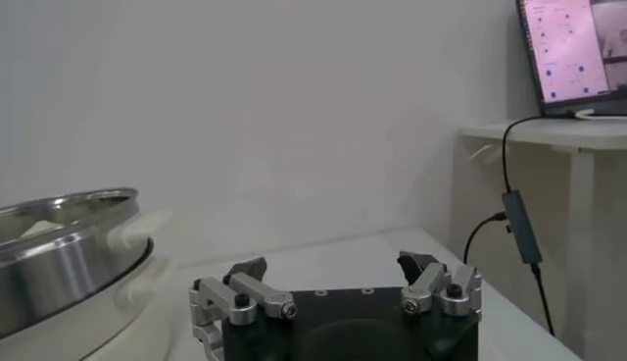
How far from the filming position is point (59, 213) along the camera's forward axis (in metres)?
0.50

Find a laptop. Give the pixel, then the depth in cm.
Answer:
[573,49], 64.1 cm

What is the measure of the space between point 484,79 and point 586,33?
20.2 centimetres

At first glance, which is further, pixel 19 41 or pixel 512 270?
pixel 512 270

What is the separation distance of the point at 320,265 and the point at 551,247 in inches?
19.07

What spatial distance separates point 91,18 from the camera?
0.60m

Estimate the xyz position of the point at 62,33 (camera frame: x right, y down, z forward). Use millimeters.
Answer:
(-477, -286, 600)

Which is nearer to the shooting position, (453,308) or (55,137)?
(453,308)

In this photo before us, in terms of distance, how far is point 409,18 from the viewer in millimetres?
653

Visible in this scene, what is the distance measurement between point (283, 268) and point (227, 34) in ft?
1.55

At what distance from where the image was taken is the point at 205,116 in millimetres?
658

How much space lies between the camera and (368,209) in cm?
73.9

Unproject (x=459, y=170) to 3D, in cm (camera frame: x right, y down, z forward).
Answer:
(32.9, -3.7, 73.7)

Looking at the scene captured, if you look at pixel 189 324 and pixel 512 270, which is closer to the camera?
pixel 189 324

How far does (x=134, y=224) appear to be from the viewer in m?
0.36

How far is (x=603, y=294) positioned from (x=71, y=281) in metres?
0.84

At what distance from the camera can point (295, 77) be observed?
0.66 metres

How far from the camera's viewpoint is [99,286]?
1.077ft
